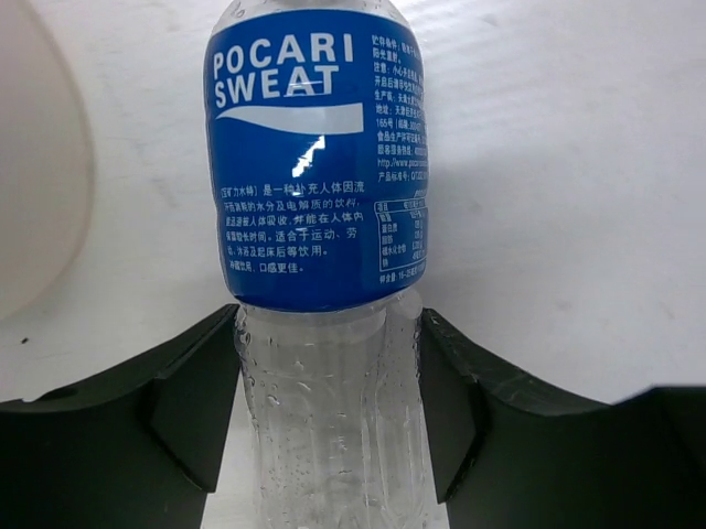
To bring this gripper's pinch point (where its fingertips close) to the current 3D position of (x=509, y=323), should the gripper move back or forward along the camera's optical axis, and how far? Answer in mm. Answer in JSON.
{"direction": "forward", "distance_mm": 25}

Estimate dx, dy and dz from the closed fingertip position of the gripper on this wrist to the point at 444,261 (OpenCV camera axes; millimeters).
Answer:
(44, -19, 18)

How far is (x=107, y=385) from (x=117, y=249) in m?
0.11

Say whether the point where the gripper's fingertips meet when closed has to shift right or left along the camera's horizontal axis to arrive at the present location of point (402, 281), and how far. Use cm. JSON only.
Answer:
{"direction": "right", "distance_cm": 2.0}

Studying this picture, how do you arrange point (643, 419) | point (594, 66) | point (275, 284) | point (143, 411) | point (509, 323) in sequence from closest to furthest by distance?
point (643, 419) < point (143, 411) < point (275, 284) < point (594, 66) < point (509, 323)

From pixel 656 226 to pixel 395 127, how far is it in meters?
0.12

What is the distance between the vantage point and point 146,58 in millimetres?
153

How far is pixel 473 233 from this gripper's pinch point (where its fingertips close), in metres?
0.06

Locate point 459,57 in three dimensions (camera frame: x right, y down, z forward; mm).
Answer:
(38, -71, 144)

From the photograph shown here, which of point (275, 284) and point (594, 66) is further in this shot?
point (594, 66)

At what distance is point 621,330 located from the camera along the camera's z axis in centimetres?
17.1

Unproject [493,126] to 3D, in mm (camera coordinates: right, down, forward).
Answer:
(52, -50, 150)

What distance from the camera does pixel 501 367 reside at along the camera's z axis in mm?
91

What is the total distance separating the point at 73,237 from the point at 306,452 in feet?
0.42

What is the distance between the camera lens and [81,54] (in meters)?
0.15

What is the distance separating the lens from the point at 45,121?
160 millimetres

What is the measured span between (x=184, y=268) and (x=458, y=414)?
128mm

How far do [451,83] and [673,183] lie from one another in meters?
0.09

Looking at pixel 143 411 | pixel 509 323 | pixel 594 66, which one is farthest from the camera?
pixel 509 323

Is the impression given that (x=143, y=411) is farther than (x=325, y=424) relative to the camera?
No

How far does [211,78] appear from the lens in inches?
4.26

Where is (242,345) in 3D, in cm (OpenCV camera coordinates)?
(-3.1, 2.3, 13.1)

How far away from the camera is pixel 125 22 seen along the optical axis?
149mm

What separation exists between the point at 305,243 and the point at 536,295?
10.8cm

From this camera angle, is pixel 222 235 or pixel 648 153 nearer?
pixel 222 235

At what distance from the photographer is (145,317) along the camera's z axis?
0.19m

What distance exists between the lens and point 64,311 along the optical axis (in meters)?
0.19
